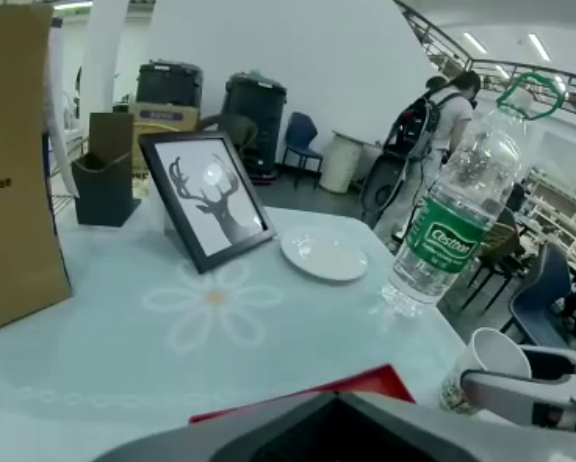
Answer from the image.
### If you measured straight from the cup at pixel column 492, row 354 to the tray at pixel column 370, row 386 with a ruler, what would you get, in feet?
0.5 ft

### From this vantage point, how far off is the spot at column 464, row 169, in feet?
0.7 ft

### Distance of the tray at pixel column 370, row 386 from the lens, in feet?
0.6 ft

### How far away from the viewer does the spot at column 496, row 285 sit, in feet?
6.4 ft

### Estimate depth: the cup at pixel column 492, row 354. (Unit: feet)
0.5 ft

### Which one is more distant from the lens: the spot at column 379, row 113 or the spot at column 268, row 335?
the spot at column 379, row 113

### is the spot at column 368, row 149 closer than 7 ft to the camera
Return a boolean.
false

